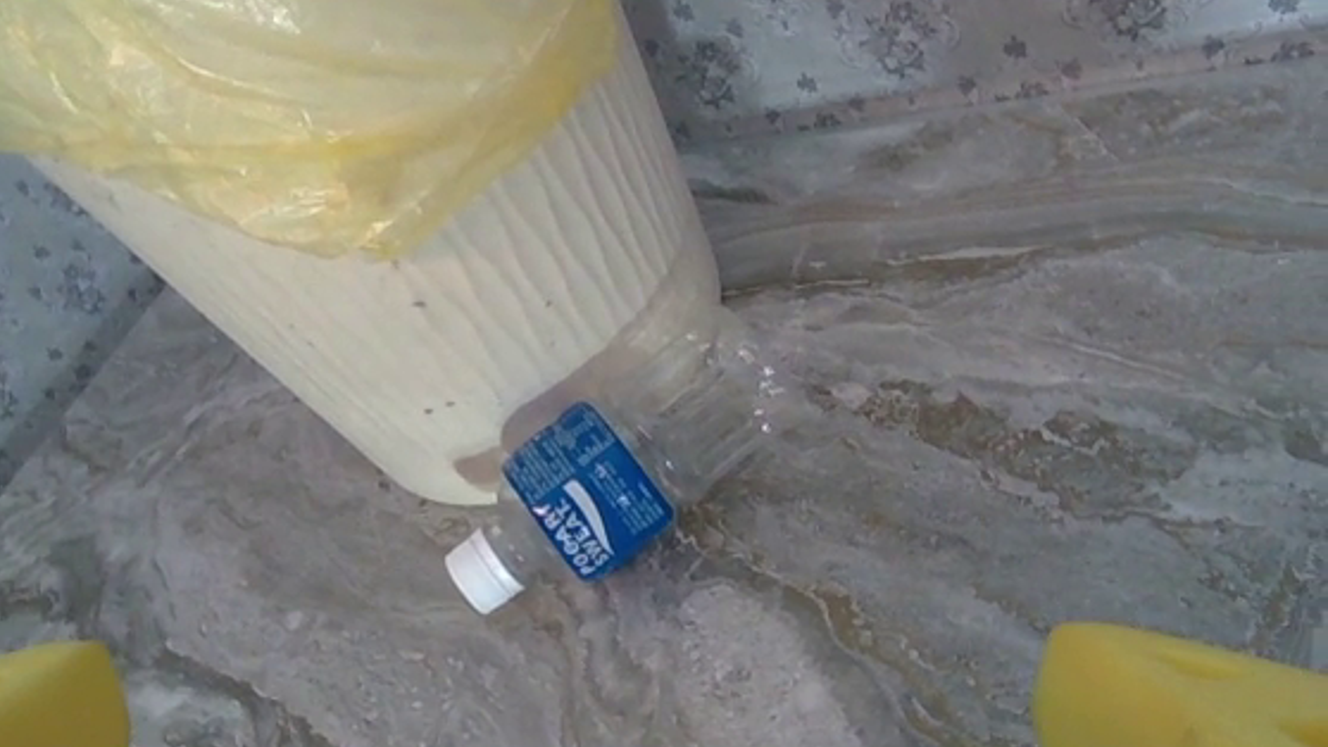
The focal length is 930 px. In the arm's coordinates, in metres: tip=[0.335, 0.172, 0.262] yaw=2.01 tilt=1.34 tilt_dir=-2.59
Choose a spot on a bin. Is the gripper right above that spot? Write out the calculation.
Bin: at (403, 281)
Going straight down, the gripper lands: below the picture
Offset right in the picture: about -0.107 m
Offset up in the picture: about 0.226 m
Picture right, in the arm's axes = (cos(yaw), sin(yaw)) = (cos(2.01), sin(2.01)) = (-0.425, 0.905)
Picture up, in the arm's axes = (-sin(yaw), cos(yaw)) = (-0.905, -0.425)
Move = offset right * picture right + offset up * picture up = -0.107 * (-0.425, 0.905) + 0.226 * (-0.905, -0.425) = (-0.159, -0.193) m
New position = tip + move = (0.335, 0.172) + (-0.159, -0.193) = (0.176, -0.021) m
Length of the move = sqrt((-0.159)^2 + (-0.193)^2) = 0.250 m
Lined up (within 0.02 m)? 0.250 >= 0.02, so no
